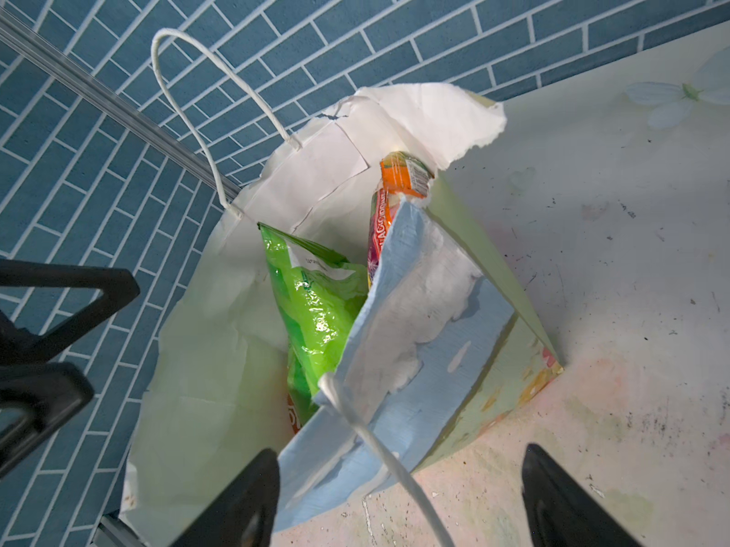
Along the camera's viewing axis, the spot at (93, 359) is 67.1cm out.
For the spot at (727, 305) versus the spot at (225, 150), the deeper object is the spot at (225, 150).
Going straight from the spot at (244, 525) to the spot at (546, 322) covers 33.7cm.
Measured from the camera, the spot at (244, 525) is 7.1cm away.
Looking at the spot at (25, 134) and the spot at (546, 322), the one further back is the spot at (25, 134).
